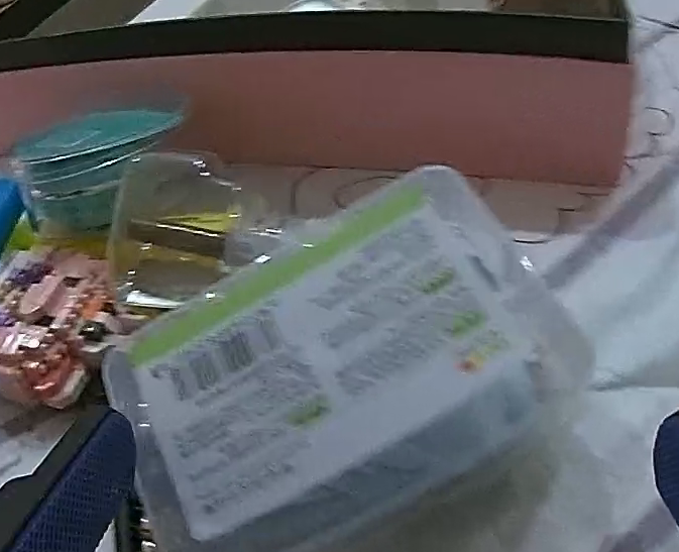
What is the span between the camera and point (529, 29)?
0.531 feet

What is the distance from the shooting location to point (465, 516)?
0.127 m

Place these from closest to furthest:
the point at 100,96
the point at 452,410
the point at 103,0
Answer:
the point at 452,410 → the point at 100,96 → the point at 103,0

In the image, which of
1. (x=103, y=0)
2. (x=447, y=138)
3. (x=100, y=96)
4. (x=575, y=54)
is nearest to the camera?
(x=575, y=54)

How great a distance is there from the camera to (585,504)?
122 millimetres

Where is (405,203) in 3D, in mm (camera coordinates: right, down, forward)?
(13, -15, 125)

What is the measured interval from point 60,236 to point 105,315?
0.038 metres

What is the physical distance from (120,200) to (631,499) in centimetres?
15.2

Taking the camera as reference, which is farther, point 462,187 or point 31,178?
point 31,178

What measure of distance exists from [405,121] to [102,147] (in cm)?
9.5

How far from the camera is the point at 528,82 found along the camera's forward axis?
0.566 ft

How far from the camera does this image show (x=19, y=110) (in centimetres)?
24.4

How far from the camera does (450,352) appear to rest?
0.109 m

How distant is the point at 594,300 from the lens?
159 mm

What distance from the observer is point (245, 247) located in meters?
0.163

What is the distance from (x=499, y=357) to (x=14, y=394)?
134 mm

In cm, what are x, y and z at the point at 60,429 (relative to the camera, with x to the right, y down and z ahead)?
(-7.9, 4.4, 16.0)

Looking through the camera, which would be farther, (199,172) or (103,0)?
(103,0)

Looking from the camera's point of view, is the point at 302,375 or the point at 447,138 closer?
the point at 302,375

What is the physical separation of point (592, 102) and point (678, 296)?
2.49 inches

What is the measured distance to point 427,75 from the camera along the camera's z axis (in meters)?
0.181

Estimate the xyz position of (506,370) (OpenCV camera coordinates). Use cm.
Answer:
(2.9, 1.7, 10.5)

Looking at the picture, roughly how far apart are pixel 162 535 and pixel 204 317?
0.148ft
